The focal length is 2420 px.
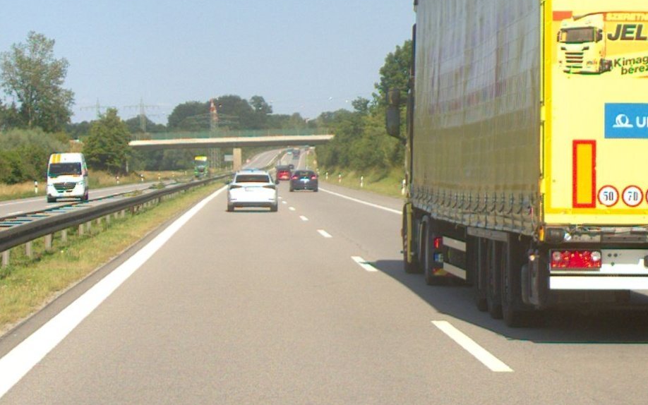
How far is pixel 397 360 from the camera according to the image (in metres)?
19.1

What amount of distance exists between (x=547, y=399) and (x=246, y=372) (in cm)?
281

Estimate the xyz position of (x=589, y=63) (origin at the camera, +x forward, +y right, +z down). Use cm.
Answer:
(1896, 207, -108)

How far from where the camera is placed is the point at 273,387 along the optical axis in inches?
667

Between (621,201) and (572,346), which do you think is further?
(572,346)

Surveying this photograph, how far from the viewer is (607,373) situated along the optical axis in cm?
1804

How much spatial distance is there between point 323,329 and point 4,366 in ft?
16.2

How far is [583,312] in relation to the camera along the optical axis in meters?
19.4

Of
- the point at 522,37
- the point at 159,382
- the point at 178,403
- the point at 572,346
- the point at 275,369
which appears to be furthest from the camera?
the point at 522,37

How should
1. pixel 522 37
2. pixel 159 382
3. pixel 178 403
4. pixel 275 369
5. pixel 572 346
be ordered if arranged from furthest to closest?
pixel 522 37
pixel 572 346
pixel 275 369
pixel 159 382
pixel 178 403

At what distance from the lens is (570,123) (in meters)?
18.9

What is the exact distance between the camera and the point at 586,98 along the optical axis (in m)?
19.0

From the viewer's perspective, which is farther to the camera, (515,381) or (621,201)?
(621,201)

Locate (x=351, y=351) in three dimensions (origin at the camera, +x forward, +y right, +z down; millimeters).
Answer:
(20017, 228, 1225)

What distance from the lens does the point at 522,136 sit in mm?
23330

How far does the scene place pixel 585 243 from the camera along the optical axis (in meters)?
18.9

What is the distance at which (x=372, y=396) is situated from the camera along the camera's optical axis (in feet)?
53.0

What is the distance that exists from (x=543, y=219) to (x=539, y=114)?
243 centimetres

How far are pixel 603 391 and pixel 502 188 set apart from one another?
8.49 meters

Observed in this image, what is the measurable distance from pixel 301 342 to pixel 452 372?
3340 mm

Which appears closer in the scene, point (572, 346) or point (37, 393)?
point (37, 393)

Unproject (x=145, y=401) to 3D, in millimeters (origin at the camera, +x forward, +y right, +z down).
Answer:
(15700, -1164, 1281)

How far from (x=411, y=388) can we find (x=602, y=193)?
132 inches
